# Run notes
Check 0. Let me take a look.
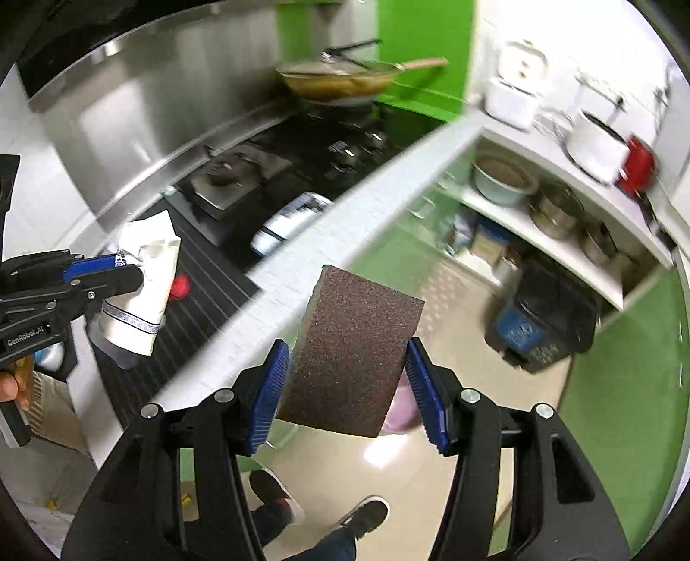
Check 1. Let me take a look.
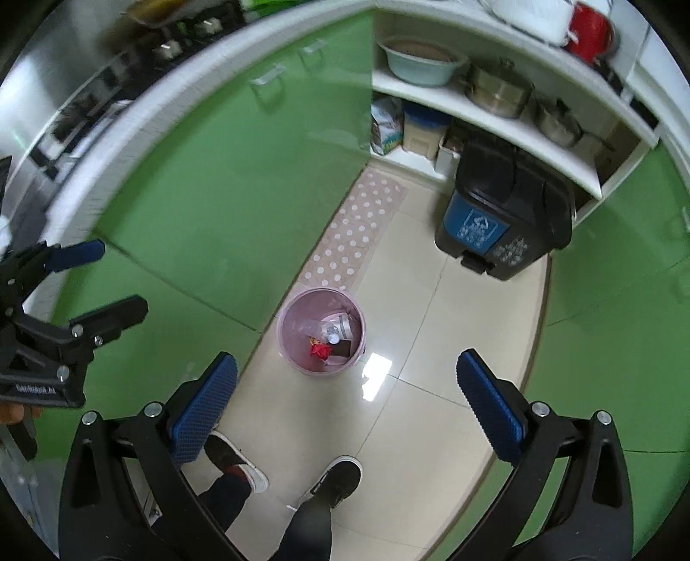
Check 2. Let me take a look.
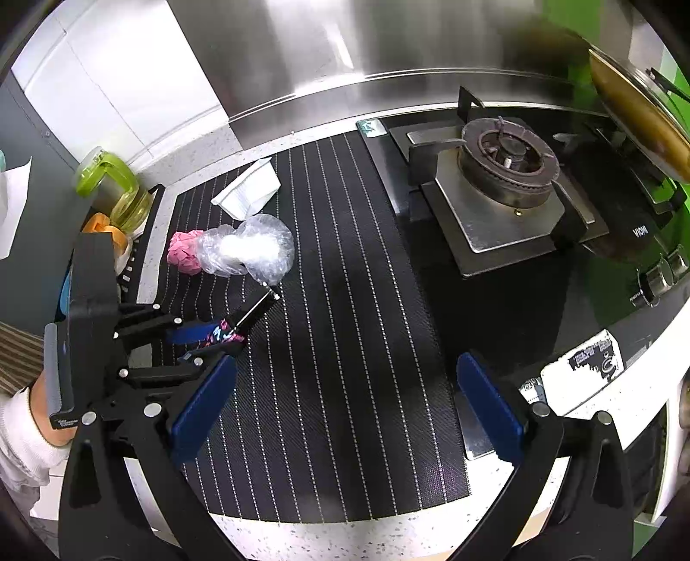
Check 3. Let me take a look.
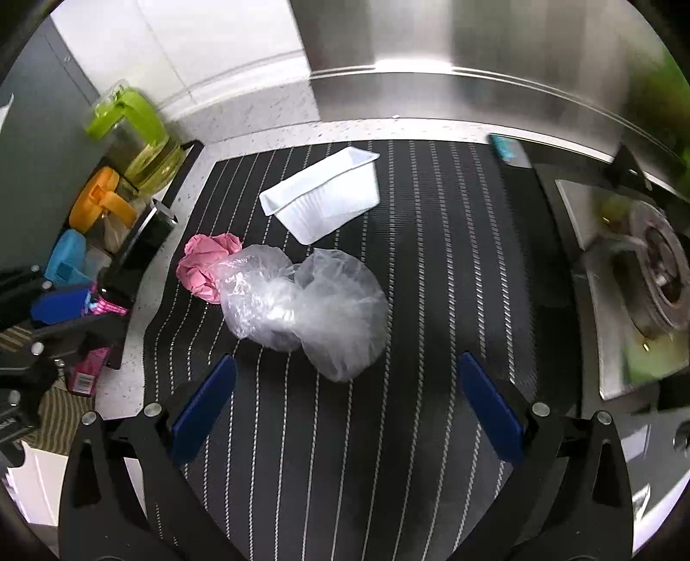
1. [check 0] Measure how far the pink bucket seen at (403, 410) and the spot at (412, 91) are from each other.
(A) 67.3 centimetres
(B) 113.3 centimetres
B
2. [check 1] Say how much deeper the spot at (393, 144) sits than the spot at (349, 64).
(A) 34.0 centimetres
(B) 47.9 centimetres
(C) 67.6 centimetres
B
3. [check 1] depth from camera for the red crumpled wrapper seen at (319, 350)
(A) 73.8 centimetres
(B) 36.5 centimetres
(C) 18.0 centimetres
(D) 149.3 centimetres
A
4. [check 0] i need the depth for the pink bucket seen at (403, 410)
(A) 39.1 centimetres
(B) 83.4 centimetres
B
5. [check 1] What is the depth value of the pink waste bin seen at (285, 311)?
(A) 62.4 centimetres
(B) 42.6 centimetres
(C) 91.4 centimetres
A
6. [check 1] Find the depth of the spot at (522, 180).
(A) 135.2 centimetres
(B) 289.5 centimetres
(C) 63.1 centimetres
C
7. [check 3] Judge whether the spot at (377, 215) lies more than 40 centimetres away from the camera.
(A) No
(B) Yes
A
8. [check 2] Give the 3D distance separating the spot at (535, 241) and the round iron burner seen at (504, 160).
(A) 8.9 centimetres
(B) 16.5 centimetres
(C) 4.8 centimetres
A
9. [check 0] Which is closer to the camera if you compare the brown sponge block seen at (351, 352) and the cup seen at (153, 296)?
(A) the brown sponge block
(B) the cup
A
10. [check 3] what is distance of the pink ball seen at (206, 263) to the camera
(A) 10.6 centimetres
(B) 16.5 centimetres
B
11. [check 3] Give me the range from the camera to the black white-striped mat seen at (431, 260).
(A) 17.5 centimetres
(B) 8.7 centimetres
A
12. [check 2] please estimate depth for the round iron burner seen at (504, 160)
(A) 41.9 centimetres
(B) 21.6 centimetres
B
